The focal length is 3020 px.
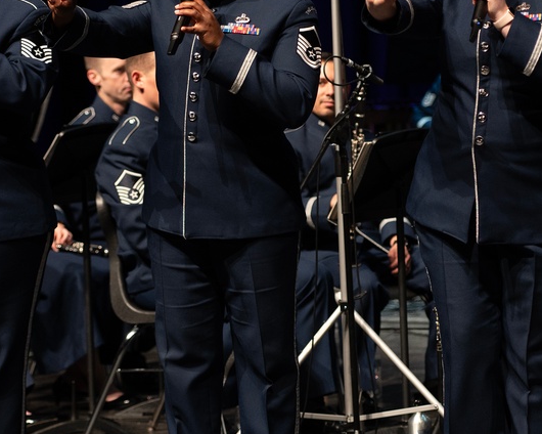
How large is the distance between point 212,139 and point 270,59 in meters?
0.24

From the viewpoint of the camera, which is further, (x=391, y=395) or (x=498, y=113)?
(x=391, y=395)

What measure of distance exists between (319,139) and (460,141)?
4.34m

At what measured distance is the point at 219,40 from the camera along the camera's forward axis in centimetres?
704

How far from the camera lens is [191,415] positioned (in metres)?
7.63

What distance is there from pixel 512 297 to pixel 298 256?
63 cm

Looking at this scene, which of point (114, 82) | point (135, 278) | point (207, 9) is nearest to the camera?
point (207, 9)

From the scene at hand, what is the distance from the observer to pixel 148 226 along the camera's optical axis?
7.73m

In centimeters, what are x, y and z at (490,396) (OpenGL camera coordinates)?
(53, -44, -738)

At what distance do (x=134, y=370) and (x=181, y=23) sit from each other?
4790 millimetres

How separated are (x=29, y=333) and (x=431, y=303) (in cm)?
327

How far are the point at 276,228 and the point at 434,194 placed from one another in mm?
402

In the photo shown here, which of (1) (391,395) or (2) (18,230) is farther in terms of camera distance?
(1) (391,395)

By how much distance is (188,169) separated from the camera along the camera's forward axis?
7.47 m

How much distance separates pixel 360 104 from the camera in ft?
31.3

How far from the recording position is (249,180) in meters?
7.44

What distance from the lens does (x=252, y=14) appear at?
7458 mm

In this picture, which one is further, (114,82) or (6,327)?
(114,82)

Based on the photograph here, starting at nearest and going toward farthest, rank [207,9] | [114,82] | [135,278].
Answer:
[207,9] → [135,278] → [114,82]

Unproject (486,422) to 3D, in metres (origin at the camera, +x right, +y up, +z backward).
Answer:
(0.52, -0.50, -7.39)

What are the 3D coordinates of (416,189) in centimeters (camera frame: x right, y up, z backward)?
(36, 7, -755)

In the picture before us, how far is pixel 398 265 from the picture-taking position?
10439 mm

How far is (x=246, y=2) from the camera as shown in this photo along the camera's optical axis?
7516mm
